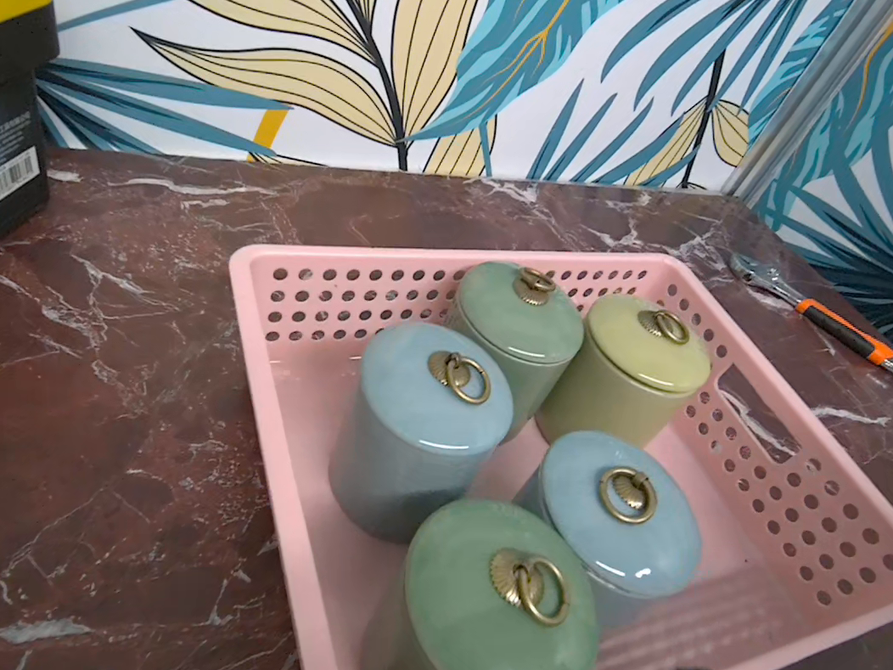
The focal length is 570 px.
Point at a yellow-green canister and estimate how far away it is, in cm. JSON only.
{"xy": [642, 364], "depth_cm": 33.4}
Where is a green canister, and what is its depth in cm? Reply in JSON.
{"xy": [517, 315], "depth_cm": 32.7}
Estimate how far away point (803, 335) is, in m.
0.595
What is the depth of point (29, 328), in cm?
34.4
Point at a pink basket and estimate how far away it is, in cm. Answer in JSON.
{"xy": [817, 566], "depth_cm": 35.0}
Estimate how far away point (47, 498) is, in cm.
28.4
